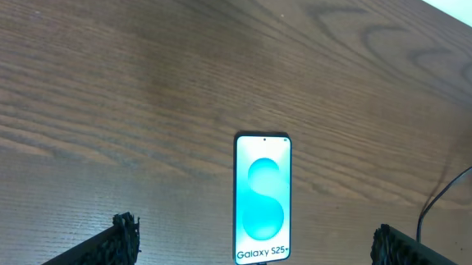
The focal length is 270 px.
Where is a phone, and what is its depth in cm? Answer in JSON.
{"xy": [263, 148], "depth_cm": 33.2}
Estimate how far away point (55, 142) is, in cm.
26.0
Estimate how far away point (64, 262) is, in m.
0.07
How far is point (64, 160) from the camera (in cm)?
26.3
